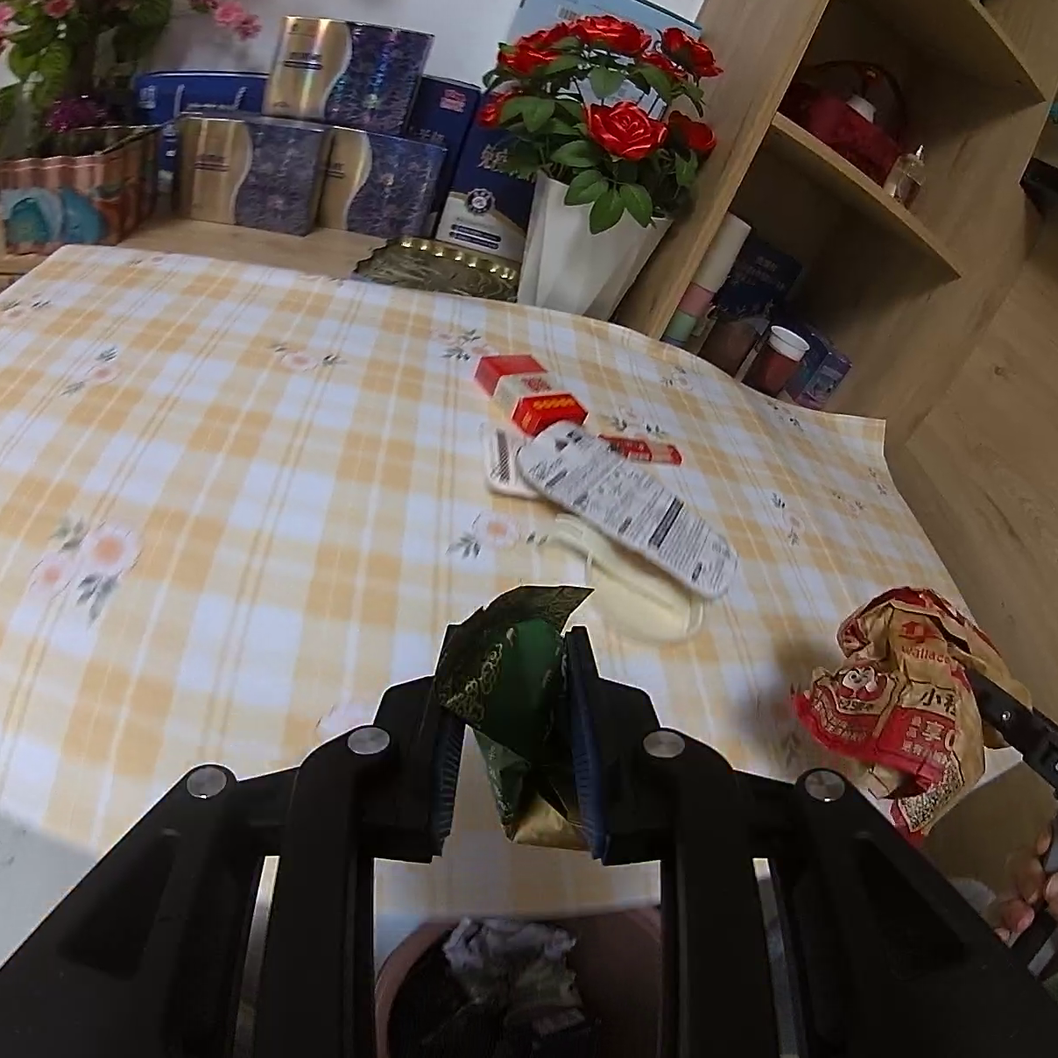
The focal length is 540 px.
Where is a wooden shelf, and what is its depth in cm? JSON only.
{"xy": [868, 183], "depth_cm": 46.4}
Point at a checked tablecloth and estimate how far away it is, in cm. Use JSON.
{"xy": [167, 463], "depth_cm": 28.8}
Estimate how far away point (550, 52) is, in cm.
41.6
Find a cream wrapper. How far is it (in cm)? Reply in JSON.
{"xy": [631, 590], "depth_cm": 34.8}
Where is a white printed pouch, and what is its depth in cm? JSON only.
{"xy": [631, 507], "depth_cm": 36.6}
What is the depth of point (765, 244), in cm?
80.0
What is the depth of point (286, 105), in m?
0.550
